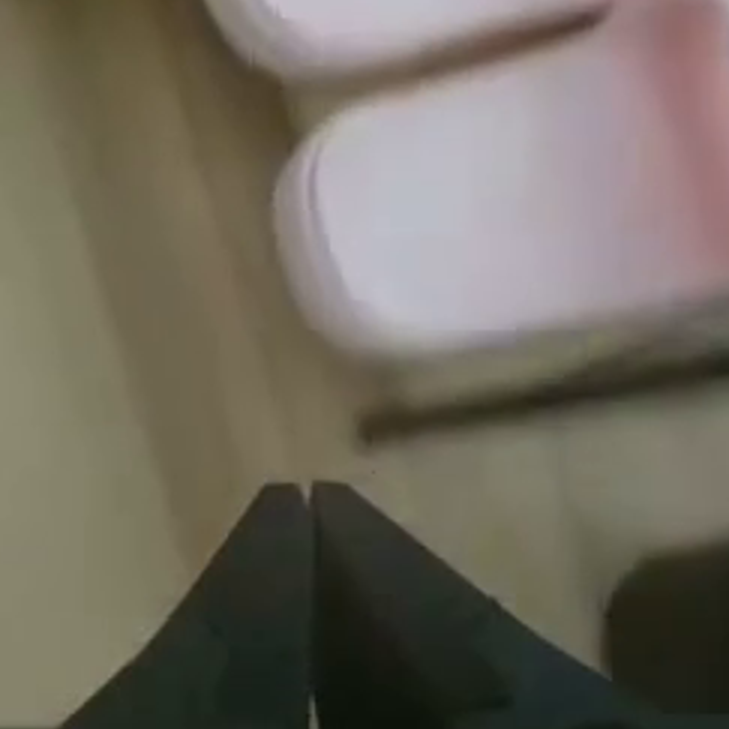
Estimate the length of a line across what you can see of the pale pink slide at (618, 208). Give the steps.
True size ≈ 9.2 cm
Opposite edges: (573, 41), (647, 313)
Size in pixels = sqrt((647 - 573)^2 + (313 - 41)^2) = 282 px
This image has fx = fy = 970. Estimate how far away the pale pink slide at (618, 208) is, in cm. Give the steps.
Distance from the camera = focal length * true size / size in pixels = 970 * 9.2 / 282 = 31.6 cm
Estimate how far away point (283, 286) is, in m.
0.352
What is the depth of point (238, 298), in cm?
34.6
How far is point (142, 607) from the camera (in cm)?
32.1
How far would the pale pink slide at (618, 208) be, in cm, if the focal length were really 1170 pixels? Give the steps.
Distance from the camera = focal length * true size / size in pixels = 1170 * 9.2 / 282 = 38.2 cm
